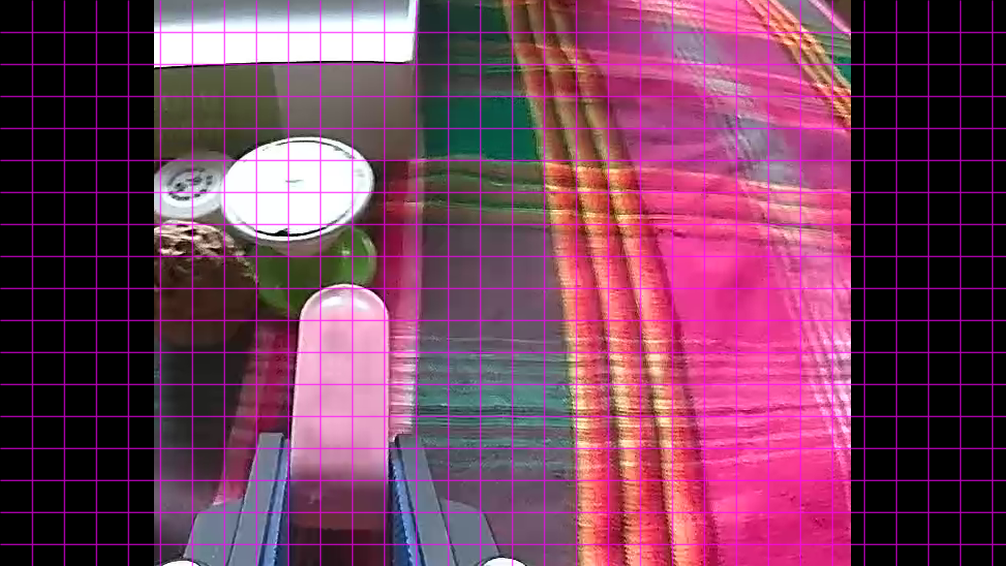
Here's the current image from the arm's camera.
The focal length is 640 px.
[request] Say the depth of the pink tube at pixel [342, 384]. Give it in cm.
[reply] 10.9cm
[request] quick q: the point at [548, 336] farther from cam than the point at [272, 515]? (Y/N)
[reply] Y
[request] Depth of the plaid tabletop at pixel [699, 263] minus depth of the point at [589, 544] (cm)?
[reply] 5.4cm
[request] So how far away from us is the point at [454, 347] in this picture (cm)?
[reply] 14.9cm
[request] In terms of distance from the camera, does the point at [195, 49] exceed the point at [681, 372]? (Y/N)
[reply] Y
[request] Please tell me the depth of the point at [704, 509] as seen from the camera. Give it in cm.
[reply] 13.0cm
